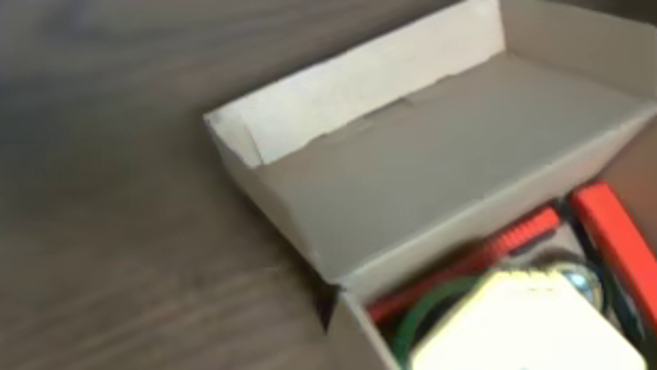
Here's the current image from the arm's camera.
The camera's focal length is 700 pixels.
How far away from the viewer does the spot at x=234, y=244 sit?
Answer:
39.6 cm
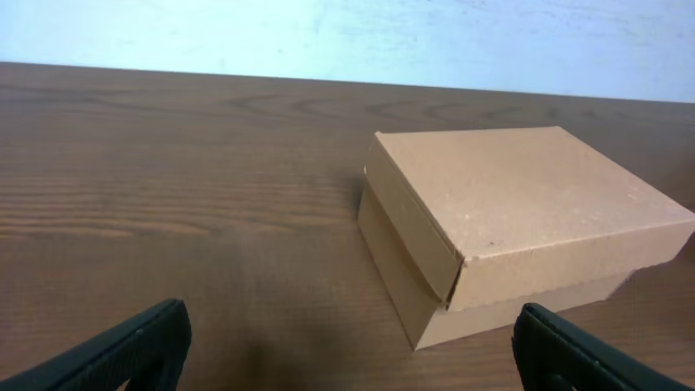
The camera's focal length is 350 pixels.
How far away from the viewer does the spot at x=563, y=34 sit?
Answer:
62.9 cm
